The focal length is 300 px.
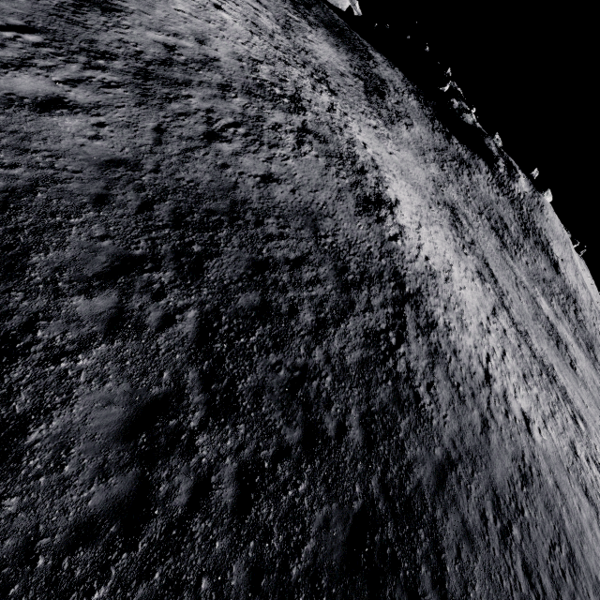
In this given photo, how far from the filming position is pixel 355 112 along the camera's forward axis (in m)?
34.3

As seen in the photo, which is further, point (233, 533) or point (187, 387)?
point (187, 387)

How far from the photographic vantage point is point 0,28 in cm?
1008

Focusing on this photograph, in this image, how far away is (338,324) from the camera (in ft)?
37.3

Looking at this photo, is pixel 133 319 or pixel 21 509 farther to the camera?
pixel 133 319

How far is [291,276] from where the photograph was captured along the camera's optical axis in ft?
37.6

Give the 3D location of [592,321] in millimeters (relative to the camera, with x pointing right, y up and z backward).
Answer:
(56152, -4043, -57500)

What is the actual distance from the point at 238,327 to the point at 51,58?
1181 centimetres

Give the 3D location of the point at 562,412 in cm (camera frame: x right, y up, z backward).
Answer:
(1864, -801, -2127)

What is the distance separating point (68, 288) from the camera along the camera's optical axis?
23.8 feet

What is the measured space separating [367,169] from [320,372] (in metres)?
19.5

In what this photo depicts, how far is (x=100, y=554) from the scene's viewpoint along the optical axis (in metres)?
5.18

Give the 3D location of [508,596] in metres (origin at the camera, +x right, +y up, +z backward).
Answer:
(5.98, -8.50, -8.59)

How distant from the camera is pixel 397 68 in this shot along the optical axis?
7094 cm

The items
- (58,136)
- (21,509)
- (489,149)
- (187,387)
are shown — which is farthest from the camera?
(489,149)

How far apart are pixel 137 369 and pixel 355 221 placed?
13510 mm

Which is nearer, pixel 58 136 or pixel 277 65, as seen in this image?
pixel 58 136

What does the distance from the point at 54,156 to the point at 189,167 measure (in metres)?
4.18

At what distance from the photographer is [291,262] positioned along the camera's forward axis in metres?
11.9

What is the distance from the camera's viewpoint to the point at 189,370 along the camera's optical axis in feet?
25.1

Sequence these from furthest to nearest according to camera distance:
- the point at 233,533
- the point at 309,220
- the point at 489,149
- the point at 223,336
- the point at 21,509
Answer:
1. the point at 489,149
2. the point at 309,220
3. the point at 223,336
4. the point at 233,533
5. the point at 21,509

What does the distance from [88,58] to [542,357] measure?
37024mm

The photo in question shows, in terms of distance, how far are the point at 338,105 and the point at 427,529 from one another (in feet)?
113
